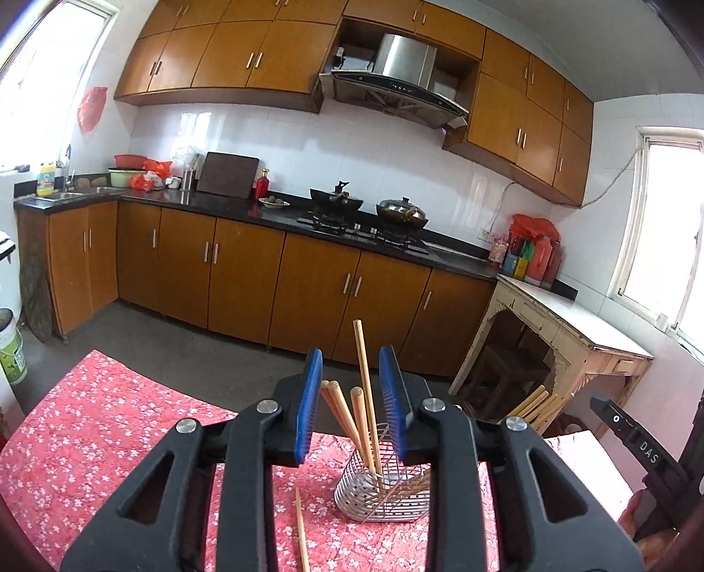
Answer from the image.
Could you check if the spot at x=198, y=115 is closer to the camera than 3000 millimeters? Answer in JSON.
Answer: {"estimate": true}
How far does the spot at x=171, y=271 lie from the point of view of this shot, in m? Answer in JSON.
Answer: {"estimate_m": 1.299}
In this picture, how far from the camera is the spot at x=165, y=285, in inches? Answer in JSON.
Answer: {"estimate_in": 52.3}
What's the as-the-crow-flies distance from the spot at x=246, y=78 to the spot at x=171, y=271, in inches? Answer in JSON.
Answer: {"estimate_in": 47.0}
